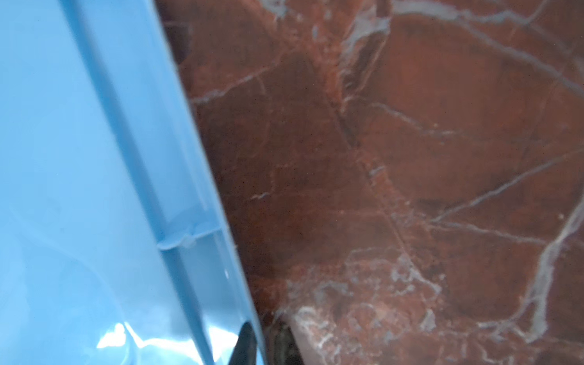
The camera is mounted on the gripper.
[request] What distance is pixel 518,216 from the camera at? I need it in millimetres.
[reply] Its depth is about 110 mm.
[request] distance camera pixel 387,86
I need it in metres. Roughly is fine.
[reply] Close to 0.09 m.
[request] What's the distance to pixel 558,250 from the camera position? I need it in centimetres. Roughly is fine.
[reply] Approximately 12 cm.
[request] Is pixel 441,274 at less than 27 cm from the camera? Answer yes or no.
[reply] Yes
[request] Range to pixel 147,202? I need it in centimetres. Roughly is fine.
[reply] It's roughly 8 cm from the lens.
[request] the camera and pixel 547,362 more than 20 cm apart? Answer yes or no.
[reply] No
